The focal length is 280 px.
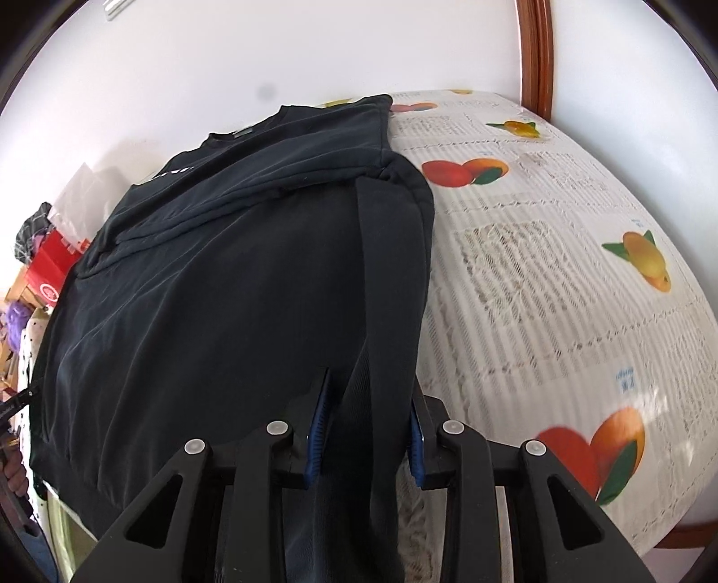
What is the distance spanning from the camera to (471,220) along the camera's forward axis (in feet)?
0.555

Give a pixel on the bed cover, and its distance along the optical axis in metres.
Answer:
[539, 292], 0.128 metres

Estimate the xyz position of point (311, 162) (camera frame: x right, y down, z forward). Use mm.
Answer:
(-42, -110, 194)

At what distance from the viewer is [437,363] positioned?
11.7 centimetres

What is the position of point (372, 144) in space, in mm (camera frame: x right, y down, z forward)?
(5, -134, 206)

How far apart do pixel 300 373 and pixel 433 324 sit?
0.219 feet

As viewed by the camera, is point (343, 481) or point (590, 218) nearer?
point (343, 481)

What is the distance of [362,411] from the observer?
0.334 ft

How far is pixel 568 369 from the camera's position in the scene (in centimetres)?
10.1

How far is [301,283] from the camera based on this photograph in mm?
151

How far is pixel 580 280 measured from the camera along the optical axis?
12.8 cm

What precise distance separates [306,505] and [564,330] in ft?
0.470

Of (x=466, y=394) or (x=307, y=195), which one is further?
(x=307, y=195)

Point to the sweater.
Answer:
[225, 292]

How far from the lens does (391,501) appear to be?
0.082 m

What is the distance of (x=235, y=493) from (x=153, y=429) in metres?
0.113

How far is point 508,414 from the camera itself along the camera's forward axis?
0.320ft

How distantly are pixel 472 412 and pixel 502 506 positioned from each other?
4.3 cm

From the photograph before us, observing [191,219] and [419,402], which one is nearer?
[419,402]
